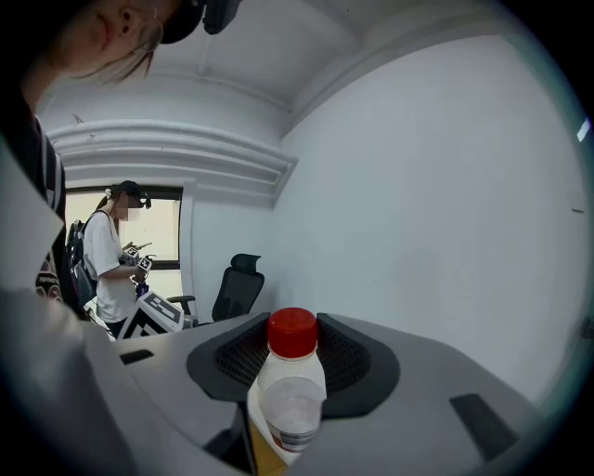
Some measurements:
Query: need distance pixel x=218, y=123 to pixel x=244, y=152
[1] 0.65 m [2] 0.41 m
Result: 1
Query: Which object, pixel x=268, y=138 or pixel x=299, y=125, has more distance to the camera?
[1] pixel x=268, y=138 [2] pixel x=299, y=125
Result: 1
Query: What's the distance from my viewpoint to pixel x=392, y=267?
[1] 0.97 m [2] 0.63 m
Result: 2
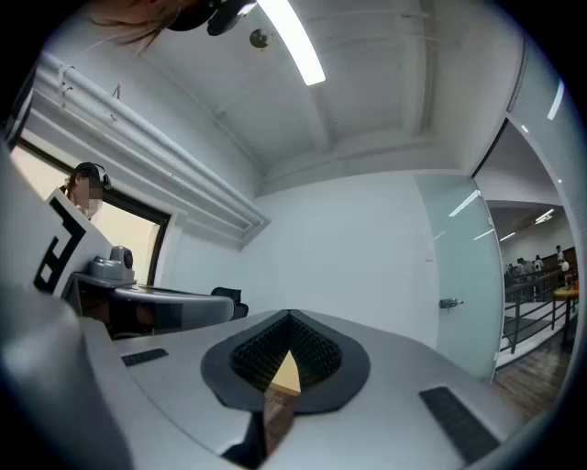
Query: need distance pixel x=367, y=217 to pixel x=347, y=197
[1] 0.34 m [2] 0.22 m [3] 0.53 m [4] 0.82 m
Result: 1
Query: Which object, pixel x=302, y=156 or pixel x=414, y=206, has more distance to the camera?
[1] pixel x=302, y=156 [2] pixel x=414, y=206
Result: 1
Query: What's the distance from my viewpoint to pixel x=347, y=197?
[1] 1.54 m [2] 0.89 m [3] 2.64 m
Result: 1
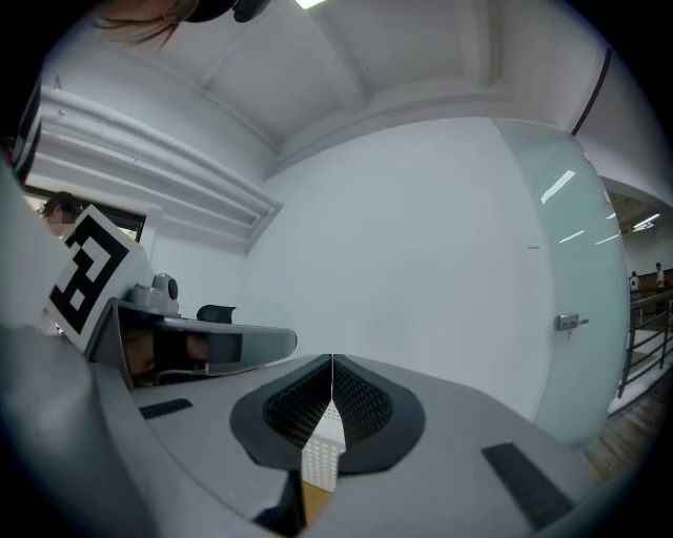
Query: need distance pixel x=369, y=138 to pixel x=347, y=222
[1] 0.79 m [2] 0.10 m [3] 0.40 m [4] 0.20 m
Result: 1
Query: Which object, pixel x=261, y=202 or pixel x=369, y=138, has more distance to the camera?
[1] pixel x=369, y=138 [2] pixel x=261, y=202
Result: 2
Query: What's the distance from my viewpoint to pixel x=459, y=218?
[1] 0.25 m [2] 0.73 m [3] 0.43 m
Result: 2
